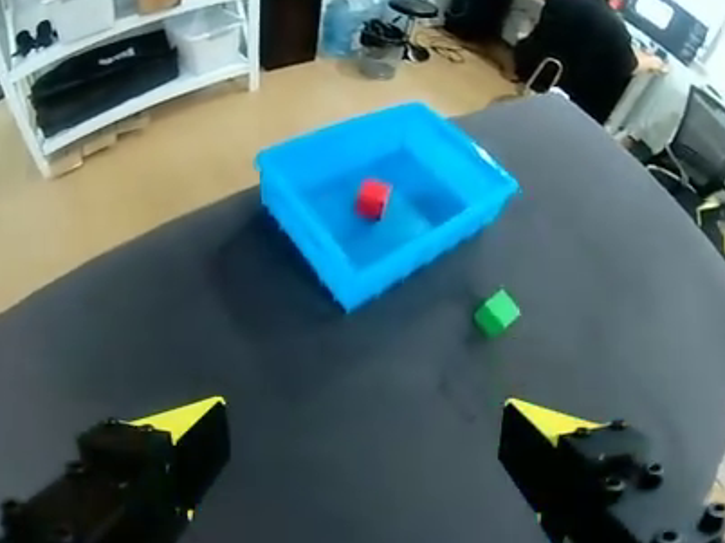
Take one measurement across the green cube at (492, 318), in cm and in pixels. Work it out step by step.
True size ~ 4.2 cm
Endpoints: (481, 330), (512, 299)
Size in pixels = sqrt((512 - 481)**2 + (330 - 299)**2) = 44 px
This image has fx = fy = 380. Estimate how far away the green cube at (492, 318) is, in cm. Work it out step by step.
Distance = focal length * true size / size in pixels = 380 * 4.2 / 44 = 36.3 cm
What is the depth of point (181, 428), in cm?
8.3
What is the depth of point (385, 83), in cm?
191.9
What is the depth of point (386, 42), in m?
1.751
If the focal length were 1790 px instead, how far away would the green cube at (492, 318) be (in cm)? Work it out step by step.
Distance = focal length * true size / size in pixels = 1790 * 4.2 / 44 = 170.9 cm
